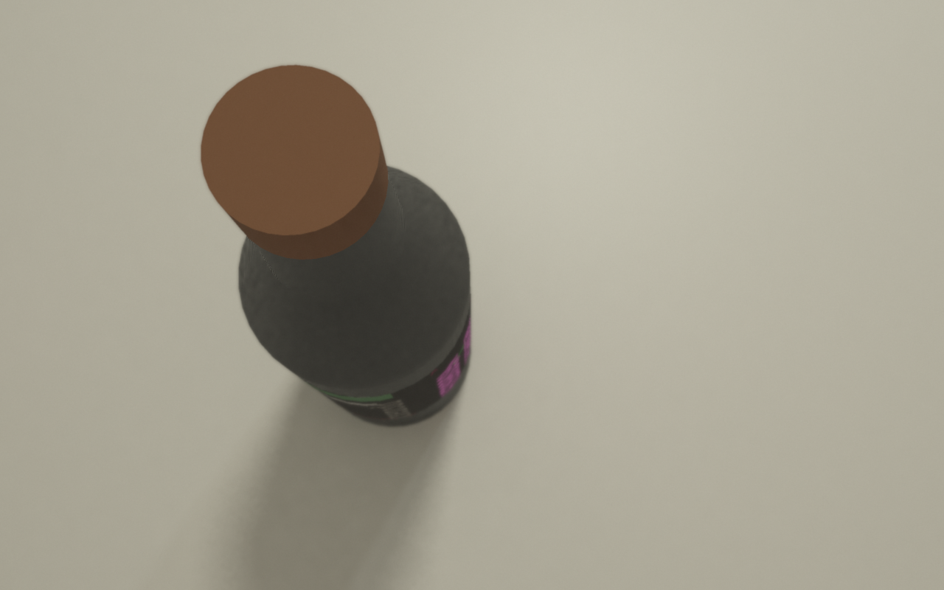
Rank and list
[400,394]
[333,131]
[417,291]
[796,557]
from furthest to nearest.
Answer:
[796,557] → [400,394] → [417,291] → [333,131]

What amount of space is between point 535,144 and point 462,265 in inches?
6.66

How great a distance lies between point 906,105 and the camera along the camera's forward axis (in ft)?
1.360

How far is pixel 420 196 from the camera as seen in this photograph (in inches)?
9.51

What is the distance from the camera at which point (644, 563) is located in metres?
0.378

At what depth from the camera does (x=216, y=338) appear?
395 millimetres

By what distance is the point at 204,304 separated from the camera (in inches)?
15.66

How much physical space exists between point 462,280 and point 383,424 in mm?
138

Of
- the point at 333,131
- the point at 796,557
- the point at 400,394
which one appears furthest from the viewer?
the point at 796,557

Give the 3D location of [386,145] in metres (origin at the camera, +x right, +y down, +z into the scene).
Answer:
(-0.035, -0.061, 0.411)

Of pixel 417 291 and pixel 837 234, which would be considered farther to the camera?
pixel 837 234

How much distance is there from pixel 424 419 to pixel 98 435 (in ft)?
0.414

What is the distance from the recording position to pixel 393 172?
246 millimetres

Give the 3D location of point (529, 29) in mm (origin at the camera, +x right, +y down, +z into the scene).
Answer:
(24, -111, 421)

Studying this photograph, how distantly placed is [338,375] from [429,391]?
0.069m

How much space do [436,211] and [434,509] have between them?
0.170 m

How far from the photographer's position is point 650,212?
40.5 cm

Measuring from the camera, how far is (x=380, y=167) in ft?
0.560

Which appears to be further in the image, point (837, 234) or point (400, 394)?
point (837, 234)

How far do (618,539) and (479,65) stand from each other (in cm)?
19.9

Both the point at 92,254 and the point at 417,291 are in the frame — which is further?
the point at 92,254

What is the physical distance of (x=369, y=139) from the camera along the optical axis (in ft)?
0.552

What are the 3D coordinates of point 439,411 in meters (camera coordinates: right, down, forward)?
(-0.013, 0.045, 0.388)
